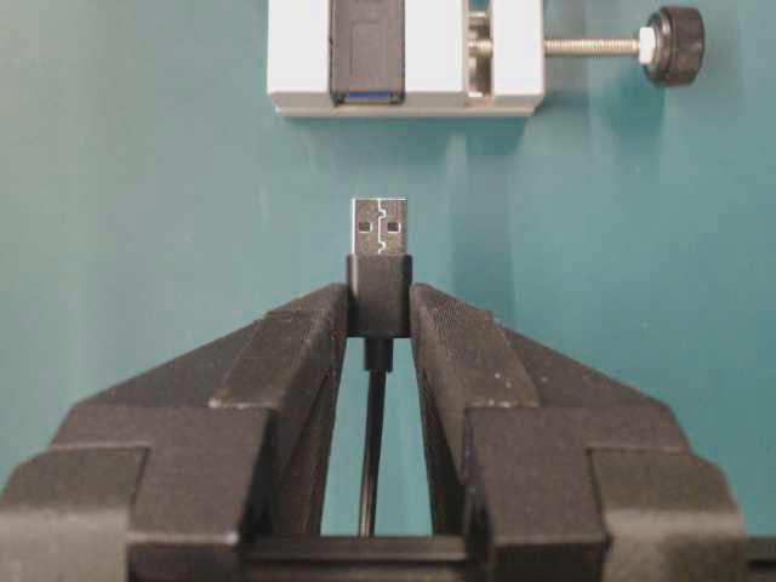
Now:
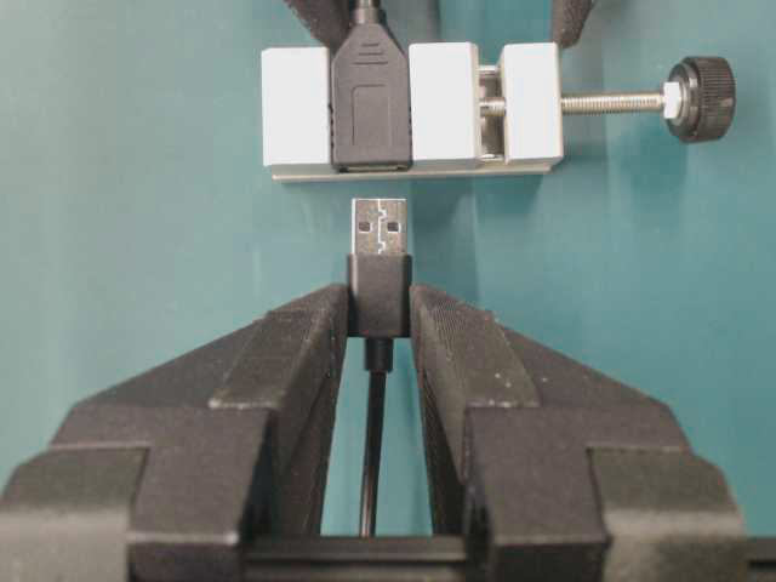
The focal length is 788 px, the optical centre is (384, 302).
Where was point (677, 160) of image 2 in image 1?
[653, 107]
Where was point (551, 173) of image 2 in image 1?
[533, 116]
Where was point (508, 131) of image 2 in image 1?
[494, 69]
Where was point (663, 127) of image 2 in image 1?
[639, 71]
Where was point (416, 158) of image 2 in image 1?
[408, 89]
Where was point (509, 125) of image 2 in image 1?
[495, 63]
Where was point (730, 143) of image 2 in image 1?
[702, 90]
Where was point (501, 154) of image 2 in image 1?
[488, 93]
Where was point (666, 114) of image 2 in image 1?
[641, 59]
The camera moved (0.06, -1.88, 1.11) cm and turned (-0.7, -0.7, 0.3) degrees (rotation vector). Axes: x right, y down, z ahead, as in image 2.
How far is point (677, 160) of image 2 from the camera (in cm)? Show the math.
Same point in image 1: (653, 107)
Lens distortion: small
Corrected for the turn = (653, 107) rotated by (0.7, 0.7, -0.3) degrees = (664, 94)
Parallax in y = 94 - 160 = -66 px
Pixels from centre = 94 - 302 = -208 px
Depth = (focal length * move down - pixels from centre * move ahead) / parallax = (788 * (-1.88) - (-208) * 1.11) / (-66) = (-1481.44 - (-230.88)) / (-66) = -1250.56 / (-66) = 18.9 cm
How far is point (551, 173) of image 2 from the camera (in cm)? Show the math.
Same point in image 1: (533, 116)
Lens distortion: small
Corrected for the turn = (533, 116) rotated by (0.7, 0.7, -0.3) degrees = (542, 105)
Parallax in y = 105 - 173 = -68 px
Pixels from centre = 105 - 302 = -197 px
Depth = (focal length * move down - pixels from centre * move ahead) / parallax = (788 * (-1.88) - (-197) * 1.11) / (-68) = (-1481.44 - (-218.67)) / (-68) = -1262.77 / (-68) = 18.6 cm
